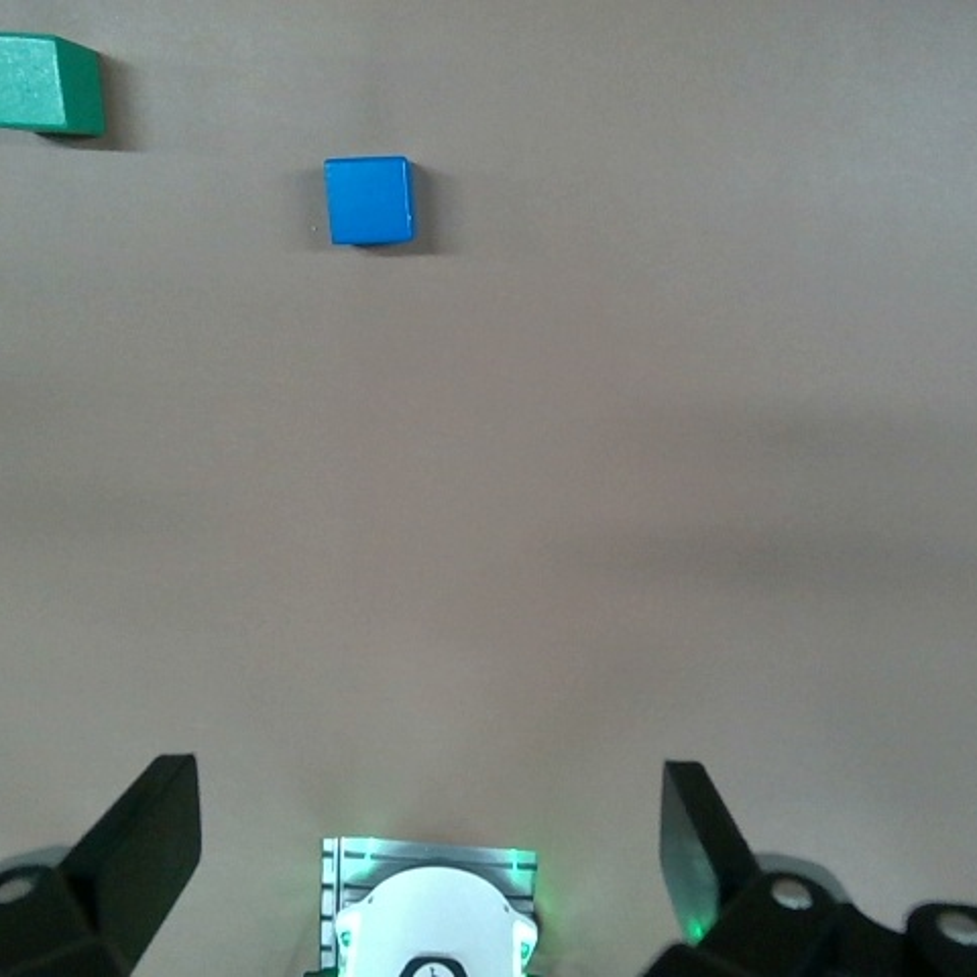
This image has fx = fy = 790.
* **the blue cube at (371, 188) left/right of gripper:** Left.
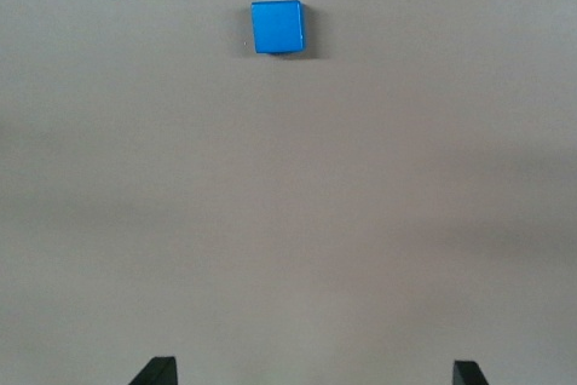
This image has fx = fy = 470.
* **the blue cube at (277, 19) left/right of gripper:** Left.
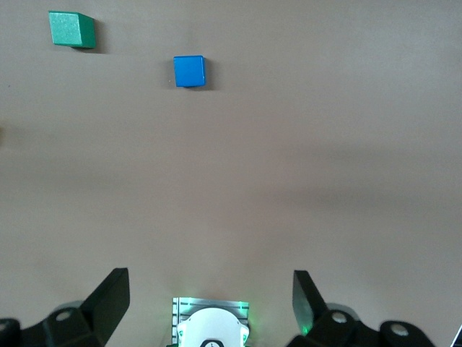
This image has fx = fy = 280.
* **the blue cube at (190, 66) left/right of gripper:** Left.
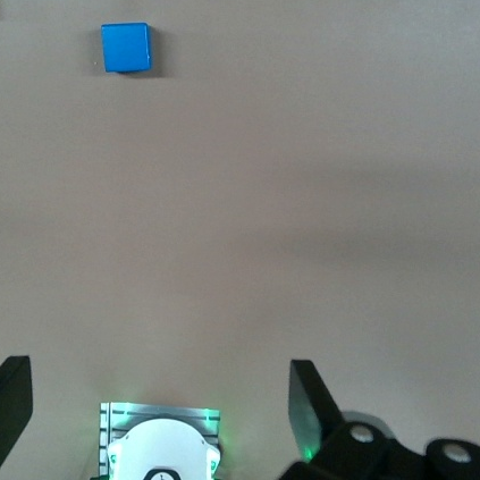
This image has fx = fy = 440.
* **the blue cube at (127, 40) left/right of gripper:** Left.
